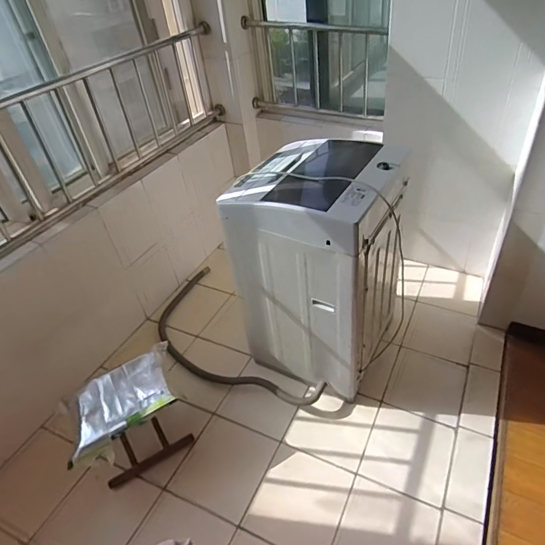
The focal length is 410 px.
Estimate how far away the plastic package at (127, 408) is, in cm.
144.4
